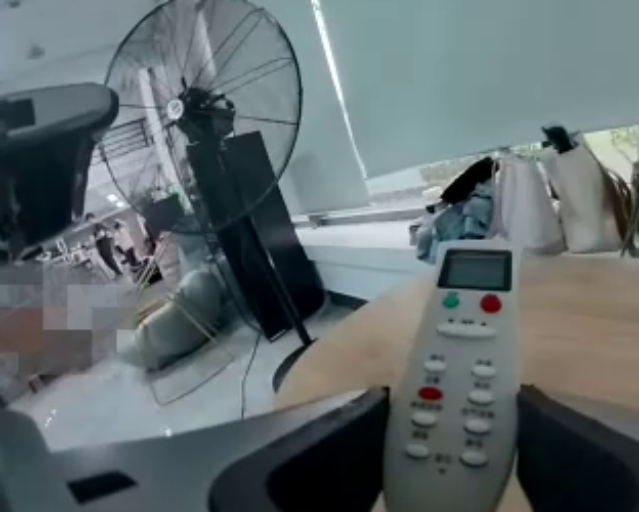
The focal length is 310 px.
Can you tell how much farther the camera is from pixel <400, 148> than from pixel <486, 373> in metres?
Pixel <400, 148> sits 1.055 meters further back.
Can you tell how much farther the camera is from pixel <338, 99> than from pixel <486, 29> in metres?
Pixel <338, 99> sits 0.679 meters further back.
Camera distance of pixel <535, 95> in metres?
0.614 meters from the camera.
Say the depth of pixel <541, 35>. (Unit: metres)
0.528 meters from the camera.
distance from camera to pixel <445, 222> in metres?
It's roughly 0.834 meters from the lens.
